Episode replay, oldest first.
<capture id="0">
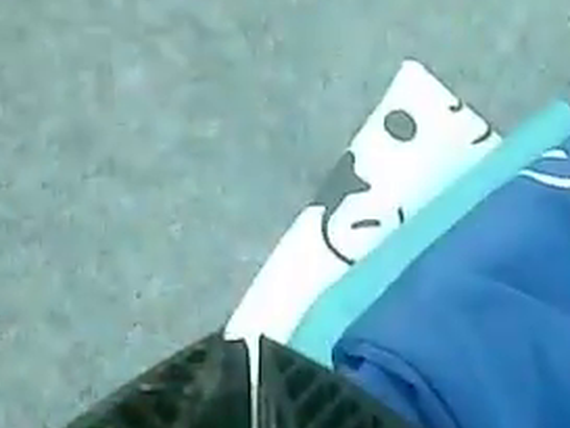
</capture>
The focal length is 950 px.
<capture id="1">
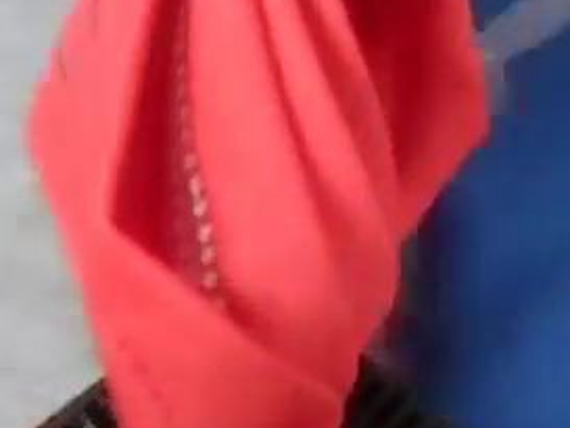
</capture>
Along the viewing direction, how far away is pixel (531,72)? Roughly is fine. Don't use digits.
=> Nineteen centimetres
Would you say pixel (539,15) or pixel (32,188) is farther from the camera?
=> Pixel (32,188)
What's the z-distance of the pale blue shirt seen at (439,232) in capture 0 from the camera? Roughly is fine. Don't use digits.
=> Twenty-eight centimetres
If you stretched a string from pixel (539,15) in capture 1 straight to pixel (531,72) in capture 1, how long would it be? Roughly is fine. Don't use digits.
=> One centimetre
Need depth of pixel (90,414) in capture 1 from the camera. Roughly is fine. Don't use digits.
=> Eleven centimetres
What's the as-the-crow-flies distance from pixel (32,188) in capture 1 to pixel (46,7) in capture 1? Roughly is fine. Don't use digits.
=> Five centimetres
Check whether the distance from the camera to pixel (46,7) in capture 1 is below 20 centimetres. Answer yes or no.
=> No
